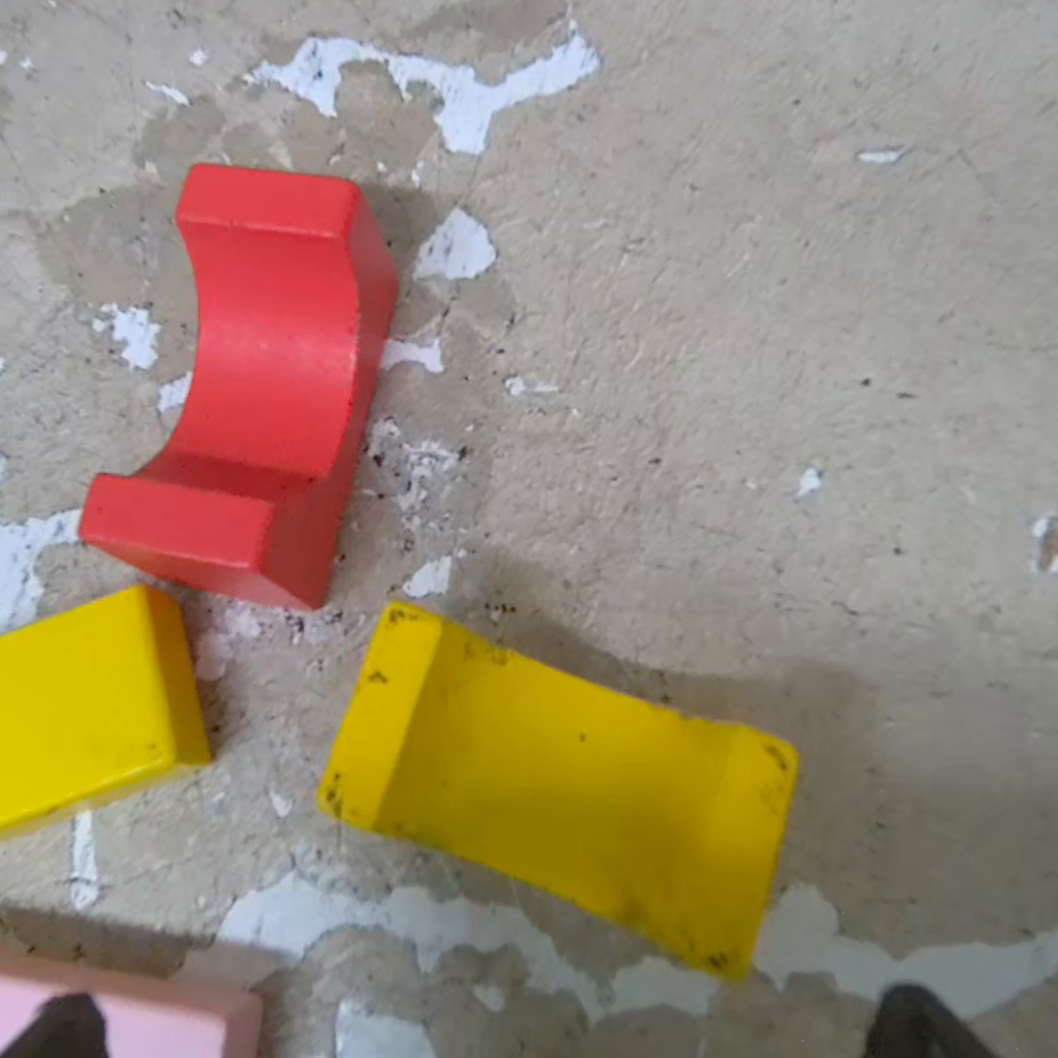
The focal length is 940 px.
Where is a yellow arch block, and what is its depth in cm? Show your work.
Pixel: (629, 805)
Endpoints: (349, 711), (775, 867)
Span in the image = sqrt((775 - 349)^2 + (867 - 711)^2) = 454 px
Physical span: about 5.7 cm
Distance from the camera = focal length * physical span / span in the image = 940 * 5.7 / 454 = 11.8 cm
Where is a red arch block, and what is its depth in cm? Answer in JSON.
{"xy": [231, 510], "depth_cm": 13.7}
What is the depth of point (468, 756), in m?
0.129
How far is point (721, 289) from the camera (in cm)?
16.8
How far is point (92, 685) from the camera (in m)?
0.150
